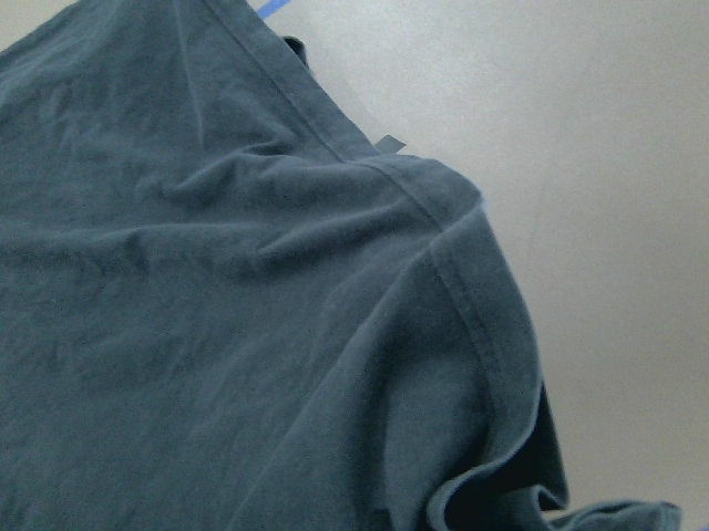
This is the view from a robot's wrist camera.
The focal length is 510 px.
Q: camera to the spot at pixel (x=65, y=64) longer than camera to the spot at pixel (x=531, y=291)? (Y/N)
A: Y
Q: camera to the spot at pixel (x=645, y=366) longer than camera to the spot at pixel (x=528, y=60)? (Y/N)
A: N
Q: From the camera, how far is the spot at pixel (x=600, y=281)? In centimetres, please. Digits only.
A: 27.3
Q: Say how far the spot at pixel (x=531, y=291) is from the spot at pixel (x=51, y=415). In centimetres, please. Digits only.
A: 28.5
Q: How far from the spot at pixel (x=645, y=366) is the spot at pixel (x=478, y=111)? In centimetres, please. Digits only.
A: 17.0
Q: Tell me the distance from the viewpoint to the spot at pixel (x=51, y=415). In centimetres, please. Digits only.
A: 29.9
Q: What distance separates the spot at pixel (x=478, y=111) from the camera? In centimetres, please. Digits only.
A: 31.0
